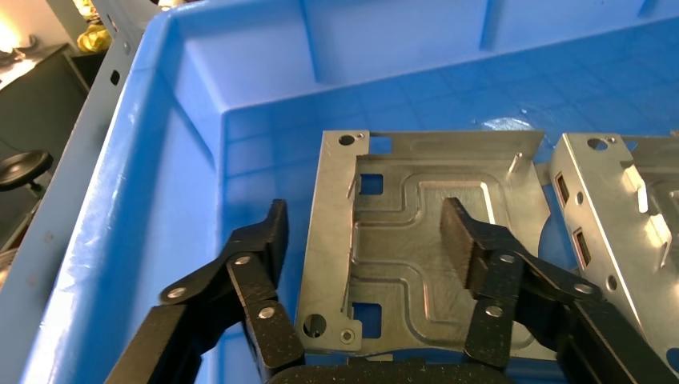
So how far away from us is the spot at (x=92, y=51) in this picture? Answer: 3080 mm.
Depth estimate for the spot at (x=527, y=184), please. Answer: About 208 mm from the camera.
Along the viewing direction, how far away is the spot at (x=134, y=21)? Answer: Roughly 328 mm.
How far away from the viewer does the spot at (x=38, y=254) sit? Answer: Somewhere near 191 mm.
